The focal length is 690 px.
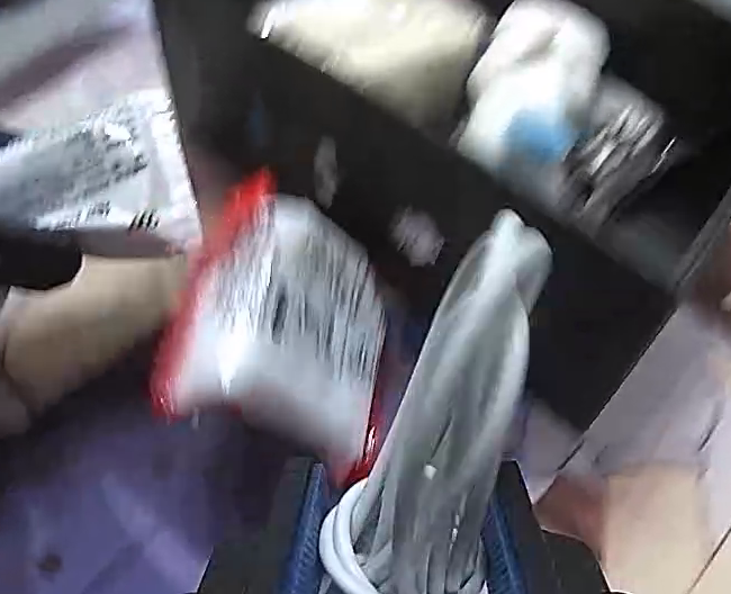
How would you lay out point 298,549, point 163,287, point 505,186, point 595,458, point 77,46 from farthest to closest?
point 77,46 > point 163,287 > point 595,458 > point 505,186 > point 298,549

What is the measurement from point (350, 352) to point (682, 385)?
103 mm

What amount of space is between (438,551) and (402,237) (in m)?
0.087

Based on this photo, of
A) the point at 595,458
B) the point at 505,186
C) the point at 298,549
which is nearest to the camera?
the point at 298,549

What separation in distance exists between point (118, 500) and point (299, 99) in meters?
0.113

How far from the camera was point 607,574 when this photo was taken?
0.527ft

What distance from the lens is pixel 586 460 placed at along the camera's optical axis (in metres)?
0.178

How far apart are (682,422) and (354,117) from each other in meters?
0.126

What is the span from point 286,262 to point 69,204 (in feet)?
0.194

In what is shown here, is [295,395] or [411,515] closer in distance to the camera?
[411,515]

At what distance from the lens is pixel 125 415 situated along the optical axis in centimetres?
18.3

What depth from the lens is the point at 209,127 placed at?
21.1cm

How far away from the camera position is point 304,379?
14.8 cm

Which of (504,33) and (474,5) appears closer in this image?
(504,33)

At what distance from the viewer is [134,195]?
161 millimetres

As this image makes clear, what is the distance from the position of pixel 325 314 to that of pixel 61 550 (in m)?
0.095

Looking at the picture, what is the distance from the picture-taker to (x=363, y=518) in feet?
0.364

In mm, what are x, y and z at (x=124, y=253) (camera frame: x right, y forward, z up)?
(-60, 164, 11)

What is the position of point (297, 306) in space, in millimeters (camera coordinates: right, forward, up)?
(-15, 152, -2)

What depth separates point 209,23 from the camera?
0.560 ft

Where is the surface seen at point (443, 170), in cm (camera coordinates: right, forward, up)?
(1.6, 14.3, 2.7)

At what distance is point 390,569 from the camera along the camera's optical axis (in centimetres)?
10.8

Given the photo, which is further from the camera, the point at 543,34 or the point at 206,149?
the point at 206,149
